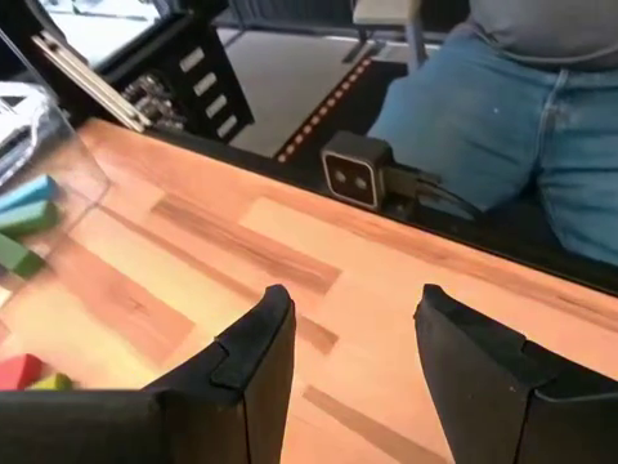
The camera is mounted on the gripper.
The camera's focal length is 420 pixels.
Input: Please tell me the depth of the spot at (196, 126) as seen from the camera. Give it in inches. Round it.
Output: ~27 inches.
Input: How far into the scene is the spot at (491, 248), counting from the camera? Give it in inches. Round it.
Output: ~11 inches.
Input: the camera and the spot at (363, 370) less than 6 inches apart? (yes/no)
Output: No.
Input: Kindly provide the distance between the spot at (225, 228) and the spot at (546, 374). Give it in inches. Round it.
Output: ~12 inches.
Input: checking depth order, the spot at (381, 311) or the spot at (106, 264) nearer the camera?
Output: The spot at (381, 311).
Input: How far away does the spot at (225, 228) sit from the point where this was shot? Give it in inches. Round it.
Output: ~14 inches.
